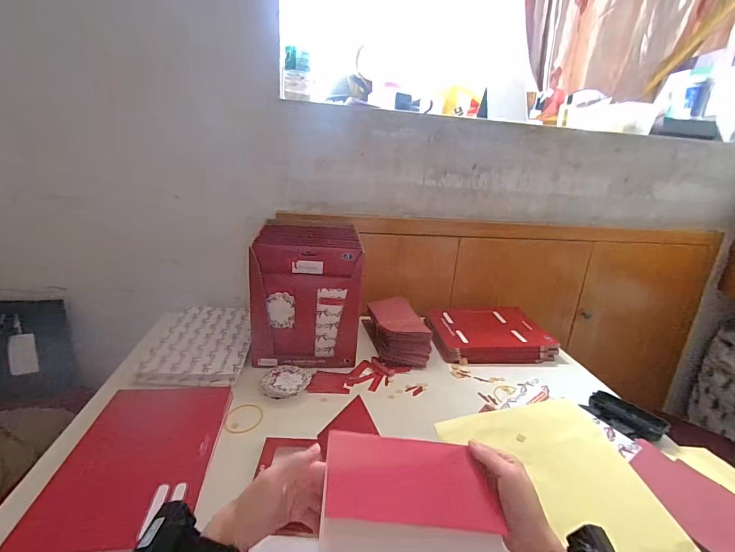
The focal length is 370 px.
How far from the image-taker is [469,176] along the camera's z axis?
0.958m

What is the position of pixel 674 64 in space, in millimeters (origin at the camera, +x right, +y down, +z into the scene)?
(1176, -809, 1420)

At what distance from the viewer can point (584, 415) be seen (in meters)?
0.546

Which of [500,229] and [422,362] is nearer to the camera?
[422,362]

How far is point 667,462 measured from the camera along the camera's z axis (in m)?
0.549

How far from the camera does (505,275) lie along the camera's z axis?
1028mm

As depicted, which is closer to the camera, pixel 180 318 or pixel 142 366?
pixel 142 366

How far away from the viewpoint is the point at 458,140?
0.918 metres

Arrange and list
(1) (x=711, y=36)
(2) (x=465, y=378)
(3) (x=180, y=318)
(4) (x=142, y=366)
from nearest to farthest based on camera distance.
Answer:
(4) (x=142, y=366) < (2) (x=465, y=378) < (3) (x=180, y=318) < (1) (x=711, y=36)

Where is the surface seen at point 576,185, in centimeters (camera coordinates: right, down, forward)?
(57.1, -24.8, 101.0)

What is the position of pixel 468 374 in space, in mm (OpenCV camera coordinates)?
(202, 198, 745)

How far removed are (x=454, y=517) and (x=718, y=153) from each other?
122.3 centimetres

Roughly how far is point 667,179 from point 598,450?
910 mm

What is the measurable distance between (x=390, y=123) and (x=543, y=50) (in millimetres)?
956

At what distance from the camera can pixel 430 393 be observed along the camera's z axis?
0.682 metres

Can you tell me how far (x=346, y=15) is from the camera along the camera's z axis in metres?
1.195

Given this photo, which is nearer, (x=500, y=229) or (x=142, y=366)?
(x=142, y=366)

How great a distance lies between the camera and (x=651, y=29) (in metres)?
1.427

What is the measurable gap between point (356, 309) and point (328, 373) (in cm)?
14.0

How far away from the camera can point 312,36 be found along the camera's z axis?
1153 millimetres

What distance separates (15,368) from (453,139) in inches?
43.94

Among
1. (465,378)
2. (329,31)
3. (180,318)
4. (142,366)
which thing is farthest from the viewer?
(329,31)

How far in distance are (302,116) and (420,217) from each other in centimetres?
36.6
